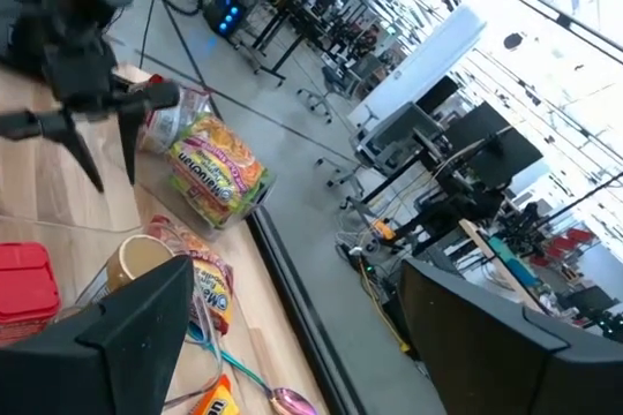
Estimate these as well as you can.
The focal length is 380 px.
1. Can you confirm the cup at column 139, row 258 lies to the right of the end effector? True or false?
False
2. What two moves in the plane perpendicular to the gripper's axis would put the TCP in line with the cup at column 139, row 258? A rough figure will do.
Left 12 centimetres / down 10 centimetres.
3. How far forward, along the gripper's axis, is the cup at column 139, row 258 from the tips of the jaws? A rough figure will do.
Roughly 20 centimetres.
